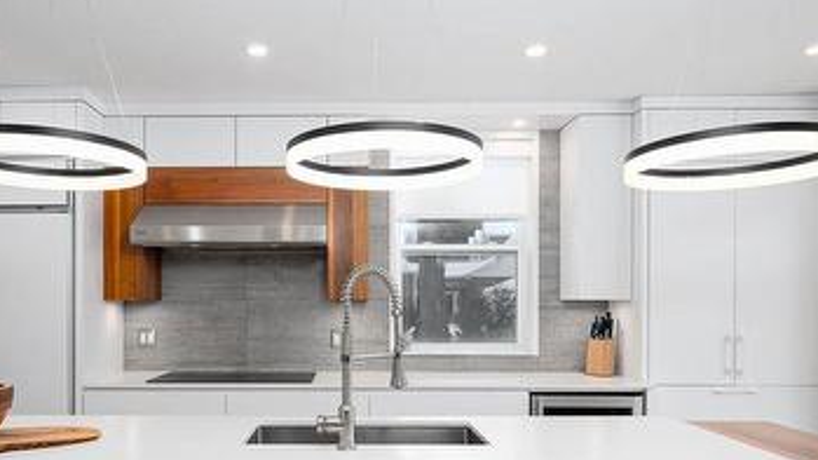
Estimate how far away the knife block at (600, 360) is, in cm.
381.2
